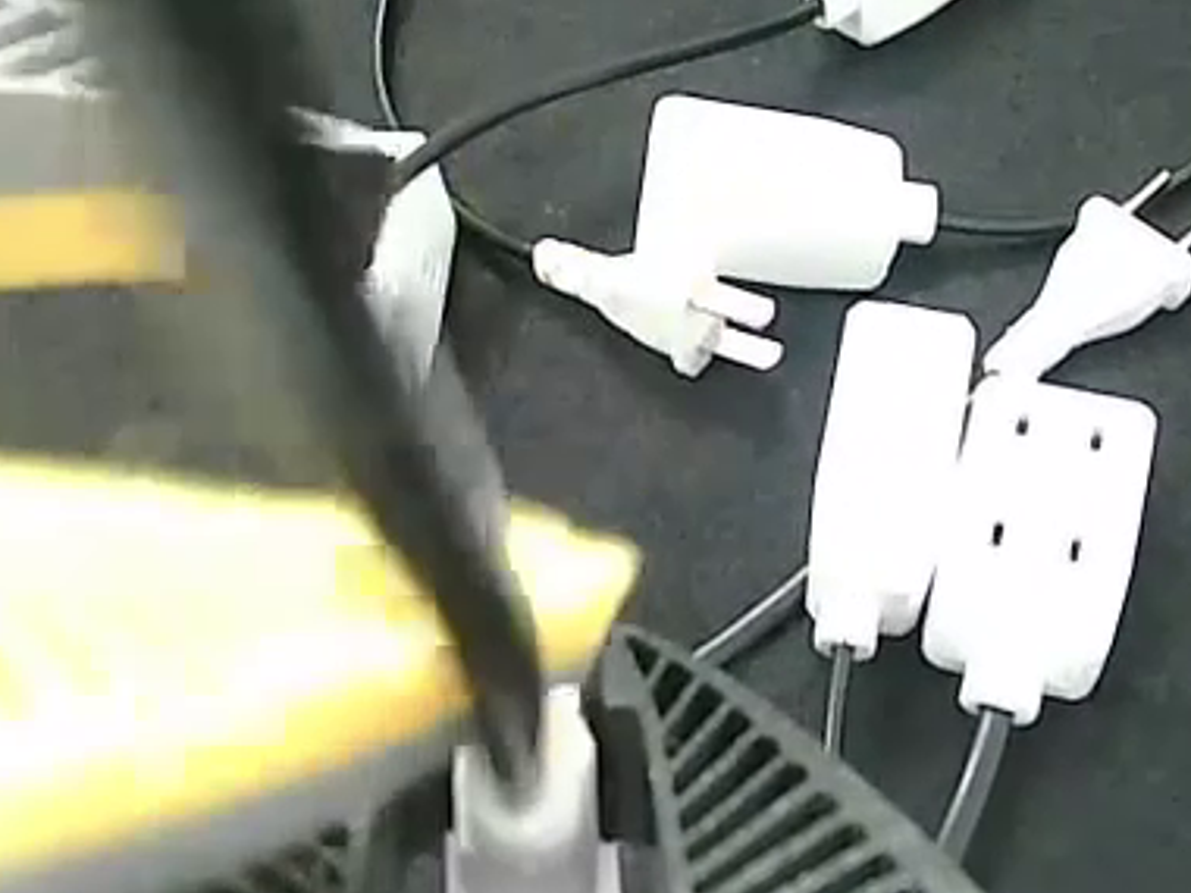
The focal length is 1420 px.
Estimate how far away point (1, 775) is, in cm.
6.2
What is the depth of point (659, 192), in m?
0.268
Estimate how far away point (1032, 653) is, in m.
0.218
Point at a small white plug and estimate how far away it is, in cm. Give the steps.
Position in the image: (1120, 274)
Endpoints: (1056, 257), (1148, 317)
Apparent size = √((1148 − 1056)² + (317 − 257)²) = 110 px
Actual size ≈ 2.0 cm
Distance from the camera = focal length × actual size / apparent size = 1420 × 2.0 / 110 = 25.8 cm
